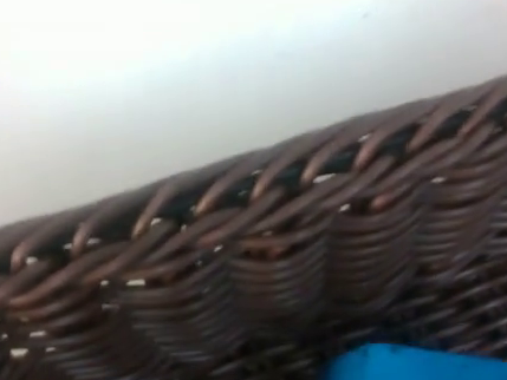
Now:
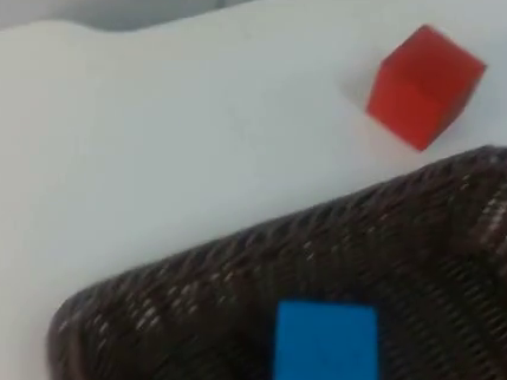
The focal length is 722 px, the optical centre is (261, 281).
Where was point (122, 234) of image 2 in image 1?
[6, 89]
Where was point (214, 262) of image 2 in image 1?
[209, 227]
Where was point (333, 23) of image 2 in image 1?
out of view
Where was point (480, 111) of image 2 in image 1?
out of view
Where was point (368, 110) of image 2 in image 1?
out of view
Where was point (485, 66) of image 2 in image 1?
out of view
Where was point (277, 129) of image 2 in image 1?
out of view
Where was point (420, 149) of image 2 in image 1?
out of view
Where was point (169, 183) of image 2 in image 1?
out of view
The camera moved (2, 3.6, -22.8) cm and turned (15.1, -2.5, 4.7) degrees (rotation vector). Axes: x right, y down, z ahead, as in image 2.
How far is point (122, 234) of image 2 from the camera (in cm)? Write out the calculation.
Match in image 1: (6, 89)
Lens distortion: small
Corrected for the turn = (6, 89) rotated by (-15.1, 2.5, -4.7) degrees = (42, 304)
Disparity in x = 42 - 122 = -80 px
Pixels from centre = 42 - 261 = -219 px
Depth = (focal length * move right - pixels from centre * move ahead) / disparity = (722 * 2 - (-219) * (-22.8)) / (-80) = (1444 - 4993.2) / (-80) = -3549.2 / (-80) = 44.4 cm
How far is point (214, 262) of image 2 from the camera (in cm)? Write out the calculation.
Match in image 1: (209, 227)
Lens distortion: small
Corrected for the turn = (209, 227) rotated by (-15.1, 2.5, -4.7) degrees = (244, 422)
Disparity in y = 422 - 262 = 160 px
Pixels from centre = 422 - 281 = 141 px
Depth = (focal length * move down - pixels from centre * move ahead) / disparity = (722 * 3.6 - 141 * (-22.8)) / 160 = (2599.2 - (-3214.8)) / 160 = 5814 / 160 = 36.3 cm
